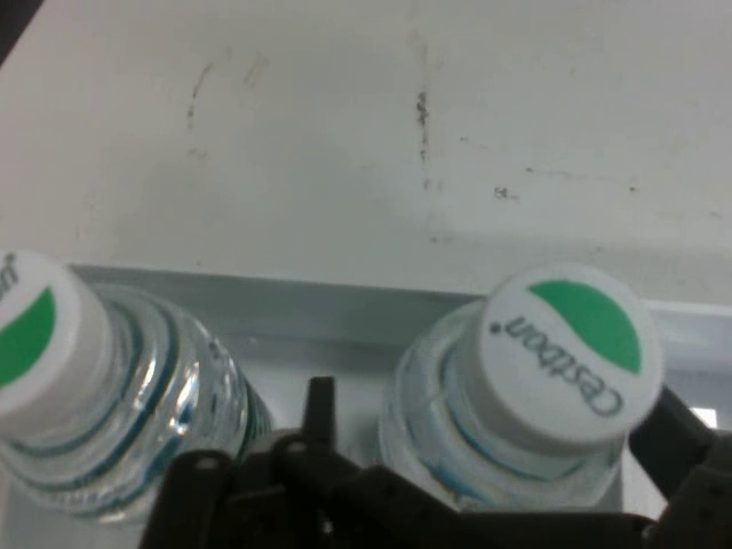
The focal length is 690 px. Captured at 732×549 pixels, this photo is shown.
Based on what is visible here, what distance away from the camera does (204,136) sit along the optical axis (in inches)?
13.51

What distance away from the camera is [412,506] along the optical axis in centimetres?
10.5

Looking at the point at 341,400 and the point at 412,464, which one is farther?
the point at 341,400

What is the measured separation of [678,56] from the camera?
0.358 metres

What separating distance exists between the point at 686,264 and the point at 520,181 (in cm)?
8.3

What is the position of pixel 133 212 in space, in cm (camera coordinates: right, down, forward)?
(-11.0, -2.9, 32.9)

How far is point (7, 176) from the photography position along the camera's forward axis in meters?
0.337

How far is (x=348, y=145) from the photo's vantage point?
13.41 inches

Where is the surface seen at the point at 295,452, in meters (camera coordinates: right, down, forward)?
(-0.013, 0.034, 0.130)

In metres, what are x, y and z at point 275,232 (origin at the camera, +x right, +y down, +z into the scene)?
(-0.043, -0.019, 0.324)

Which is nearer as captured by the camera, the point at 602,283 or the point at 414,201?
the point at 602,283

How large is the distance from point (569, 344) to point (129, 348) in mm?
85

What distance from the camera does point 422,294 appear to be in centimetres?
23.5

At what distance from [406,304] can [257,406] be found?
63 mm

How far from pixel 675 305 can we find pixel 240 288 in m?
0.148

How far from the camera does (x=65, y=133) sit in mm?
345

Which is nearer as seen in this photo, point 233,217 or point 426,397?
point 426,397

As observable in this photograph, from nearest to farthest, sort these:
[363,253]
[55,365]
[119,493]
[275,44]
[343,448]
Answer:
[55,365] < [119,493] < [343,448] < [363,253] < [275,44]

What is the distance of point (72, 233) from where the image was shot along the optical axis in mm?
325

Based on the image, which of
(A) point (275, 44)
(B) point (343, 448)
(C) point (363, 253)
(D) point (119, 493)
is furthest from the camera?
(A) point (275, 44)

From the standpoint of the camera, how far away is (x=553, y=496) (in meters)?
0.149

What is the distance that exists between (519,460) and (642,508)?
110 mm

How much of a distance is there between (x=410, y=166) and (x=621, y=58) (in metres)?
0.125
